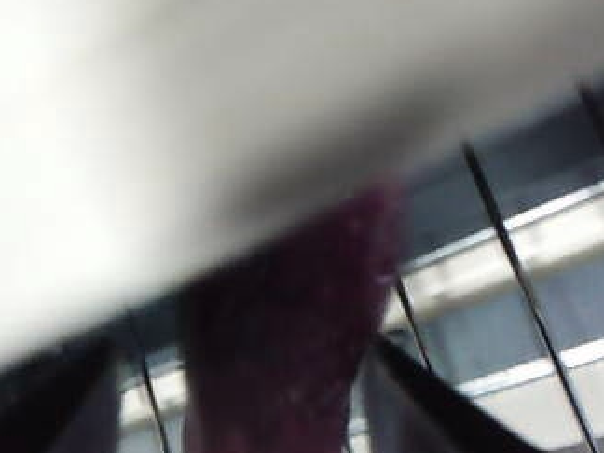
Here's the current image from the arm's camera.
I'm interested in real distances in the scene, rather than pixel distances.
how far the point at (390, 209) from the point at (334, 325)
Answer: 0.019 m
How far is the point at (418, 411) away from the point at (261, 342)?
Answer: 0.025 m
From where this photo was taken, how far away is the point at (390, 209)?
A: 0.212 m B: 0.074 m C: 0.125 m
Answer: C
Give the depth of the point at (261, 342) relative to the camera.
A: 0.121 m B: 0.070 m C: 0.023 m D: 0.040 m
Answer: A
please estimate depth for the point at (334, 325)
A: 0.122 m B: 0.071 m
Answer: A
